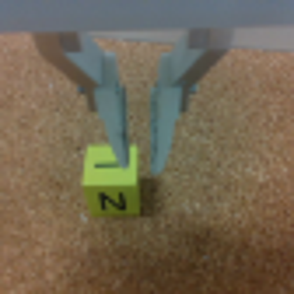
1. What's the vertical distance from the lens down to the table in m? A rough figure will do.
0.22 m
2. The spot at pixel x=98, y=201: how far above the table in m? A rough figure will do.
0.02 m
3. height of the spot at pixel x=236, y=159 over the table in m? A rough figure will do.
0.00 m
